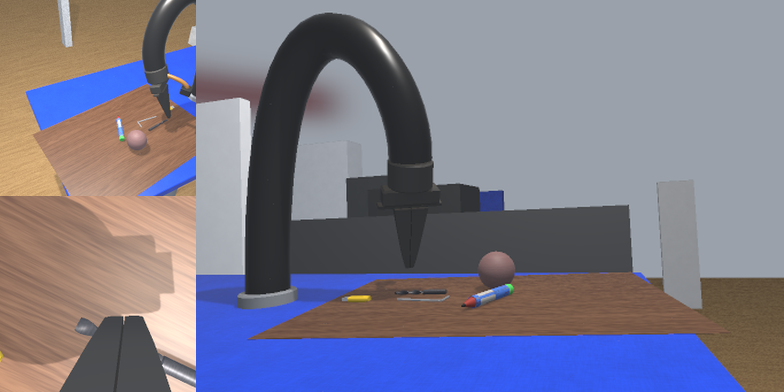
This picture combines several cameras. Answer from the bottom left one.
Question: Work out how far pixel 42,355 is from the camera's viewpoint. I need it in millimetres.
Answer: About 179 mm

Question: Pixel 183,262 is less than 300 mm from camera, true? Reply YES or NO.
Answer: YES

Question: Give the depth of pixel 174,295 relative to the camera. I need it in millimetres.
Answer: About 164 mm

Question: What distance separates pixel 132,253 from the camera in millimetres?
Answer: About 164 mm

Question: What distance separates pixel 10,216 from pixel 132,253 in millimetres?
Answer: About 69 mm

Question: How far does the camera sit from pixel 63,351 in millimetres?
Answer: About 177 mm

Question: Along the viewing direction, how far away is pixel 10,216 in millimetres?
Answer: About 169 mm

